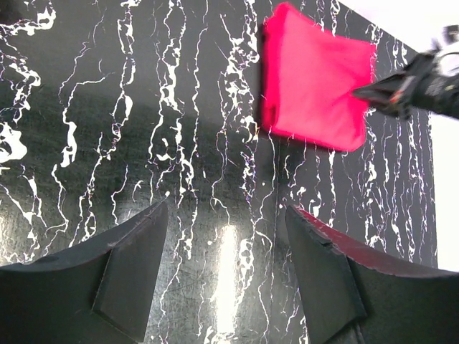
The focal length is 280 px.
### Please say whether the red cloth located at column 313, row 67 lies to the right of the robot's hand. Return JSON.
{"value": true}

### How far ahead of the fingertips is the red cloth, measured along the gripper's pointing direction? Answer in inches. Return JSON.
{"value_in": 14.7}

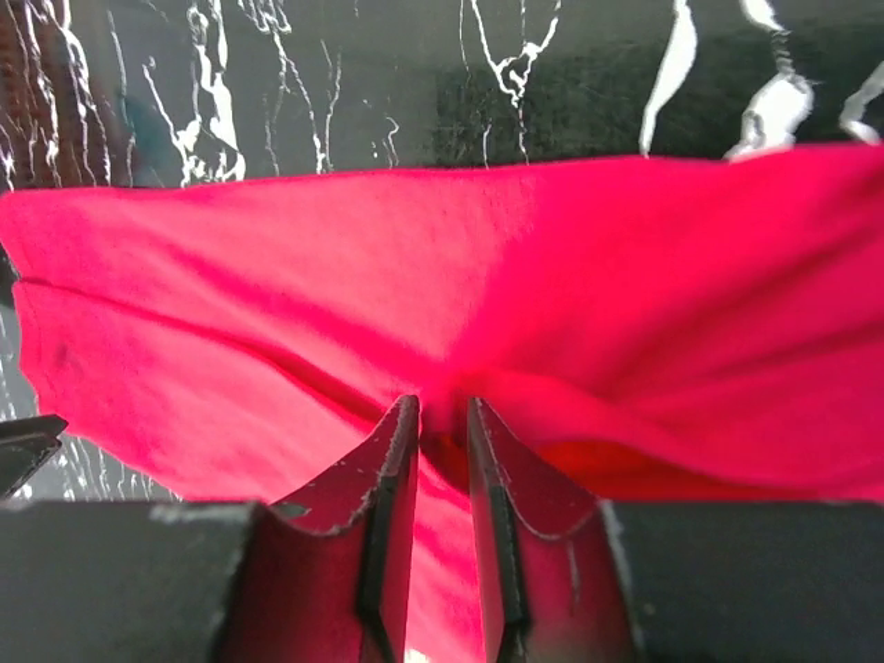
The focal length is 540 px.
### Please say whether the red cloth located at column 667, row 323 lies to the right of the robot's hand. Return JSON.
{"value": true}

### How far ahead of the fingertips is the red cloth, measured along the gripper's pointing direction? Answer in inches. Return JSON.
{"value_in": 0.6}

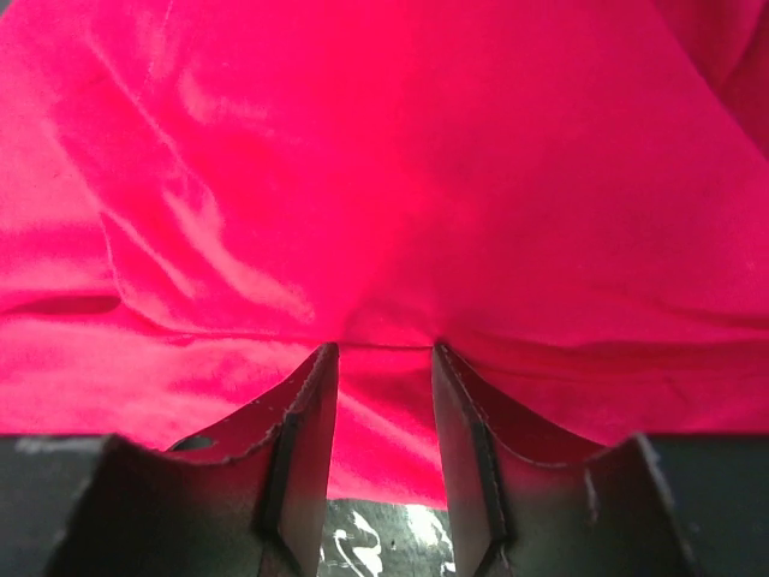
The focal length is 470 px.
### Please say whether the red cloth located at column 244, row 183 lies to the right of the robot's hand. Return JSON.
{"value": false}

### How far ahead of the fingertips is the red cloth, measured along the gripper's pointing direction? Answer in inches. Return JSON.
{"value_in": 1.2}

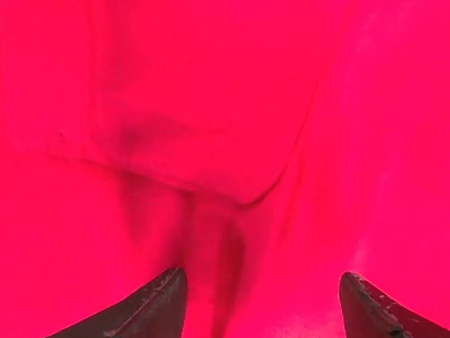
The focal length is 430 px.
### How far ahead of the fingertips is the red cloth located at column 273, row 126, measured along the gripper's pointing direction? Answer in inches. Return JSON.
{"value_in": 1.5}

